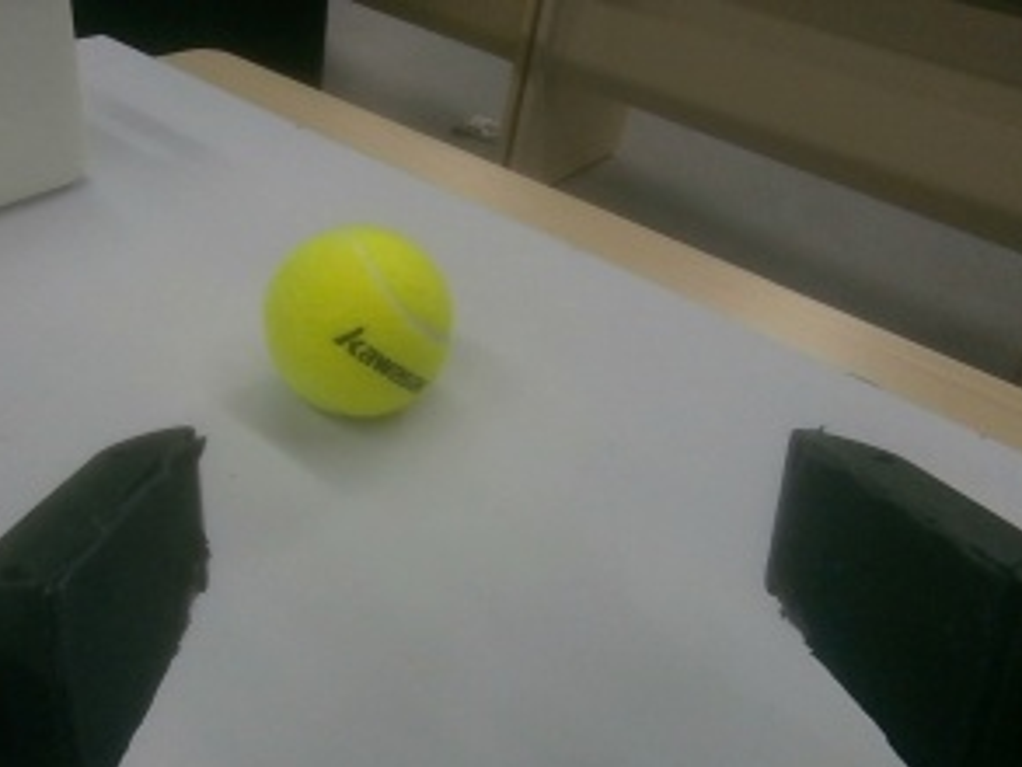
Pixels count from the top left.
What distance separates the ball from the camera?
about 9.7 inches
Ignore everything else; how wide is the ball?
about 2.6 inches
